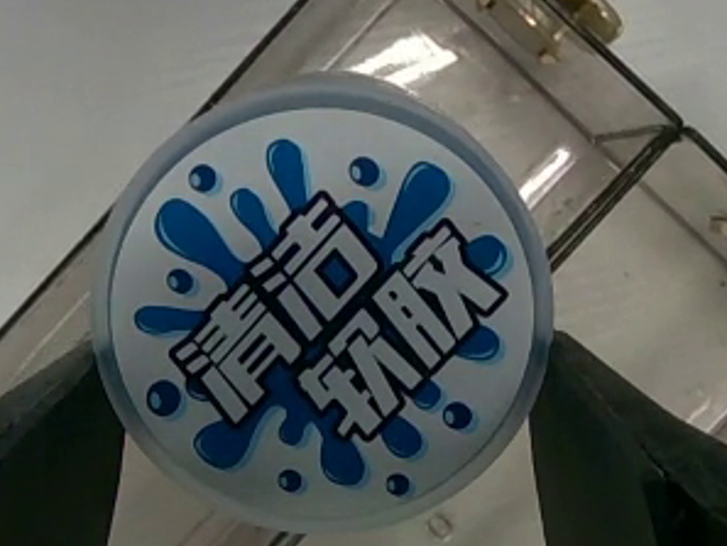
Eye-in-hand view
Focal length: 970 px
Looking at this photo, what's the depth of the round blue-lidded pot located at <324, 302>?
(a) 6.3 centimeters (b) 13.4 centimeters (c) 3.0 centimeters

(b) 13.4 centimeters

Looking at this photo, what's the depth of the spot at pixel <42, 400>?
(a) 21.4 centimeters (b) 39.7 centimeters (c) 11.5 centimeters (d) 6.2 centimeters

(c) 11.5 centimeters

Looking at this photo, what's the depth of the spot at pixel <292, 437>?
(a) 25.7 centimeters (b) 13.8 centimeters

(b) 13.8 centimeters

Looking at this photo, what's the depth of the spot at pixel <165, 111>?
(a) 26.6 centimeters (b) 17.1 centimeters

(a) 26.6 centimeters

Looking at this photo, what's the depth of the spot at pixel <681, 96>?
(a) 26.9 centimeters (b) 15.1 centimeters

(a) 26.9 centimeters

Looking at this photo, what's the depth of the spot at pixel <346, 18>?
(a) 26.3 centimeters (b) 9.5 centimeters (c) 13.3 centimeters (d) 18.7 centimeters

(a) 26.3 centimeters

